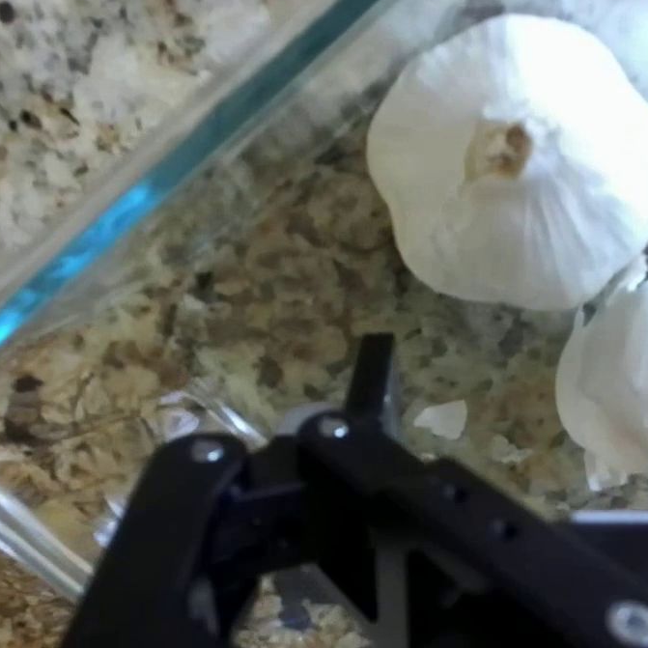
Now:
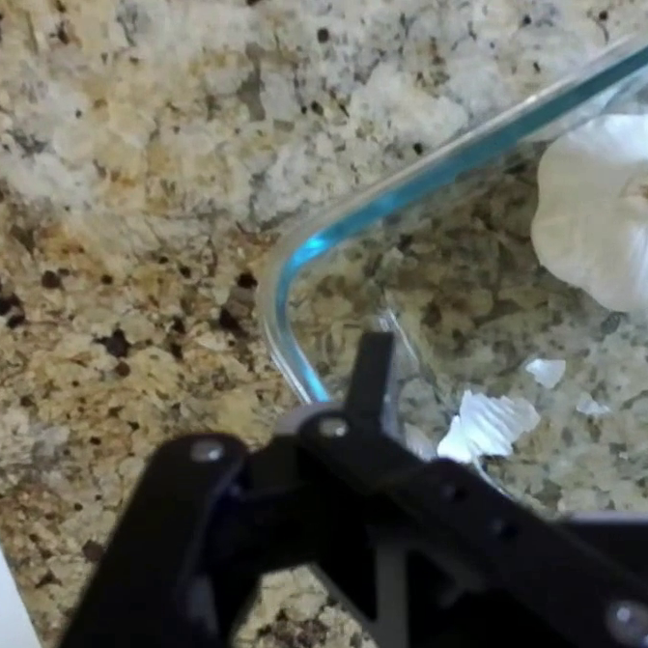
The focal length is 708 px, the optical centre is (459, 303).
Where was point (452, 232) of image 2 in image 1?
[267, 259]
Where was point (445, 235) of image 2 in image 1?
[258, 264]
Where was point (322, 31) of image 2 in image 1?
[2, 6]
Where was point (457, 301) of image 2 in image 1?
[298, 348]
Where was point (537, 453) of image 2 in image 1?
hidden
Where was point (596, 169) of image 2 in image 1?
[412, 146]
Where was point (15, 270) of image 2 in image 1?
out of view
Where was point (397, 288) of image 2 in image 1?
[211, 345]
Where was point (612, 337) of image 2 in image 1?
[518, 359]
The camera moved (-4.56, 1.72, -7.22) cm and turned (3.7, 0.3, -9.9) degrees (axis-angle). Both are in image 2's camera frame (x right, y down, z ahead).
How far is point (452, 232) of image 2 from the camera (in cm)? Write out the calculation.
In image 1: (267, 259)
Lens distortion: small
Corrected for the turn = (267, 259) rotated by (-3.7, -0.3, 9.9) degrees = (270, 272)
Shift in x = 270 - 452 = -182 px
Pixels from centre = 270 - 459 = -189 px
Depth = (focal length · move right - pixels from centre · move ahead) / shift = (708 · (-4.56) - (-189) · (-7.22)) / (-182) = (-3228.48 - 1364.58) / (-182) = -4593.06 / (-182) = 25.2 cm
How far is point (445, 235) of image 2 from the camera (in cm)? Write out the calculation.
In image 1: (258, 264)
Lens distortion: small
Corrected for the turn = (258, 264) rotated by (-3.7, -0.3, 9.9) degrees = (260, 275)
Shift in x = 260 - 445 = -185 px
Pixels from centre = 260 - 459 = -199 px
Depth = (focal length · move right - pixels from centre · move ahead) / shift = (708 · (-4.56) - (-199) · (-7.22)) / (-185) = (-3228.48 - 1436.78) / (-185) = -4665.26 / (-185) = 25.2 cm
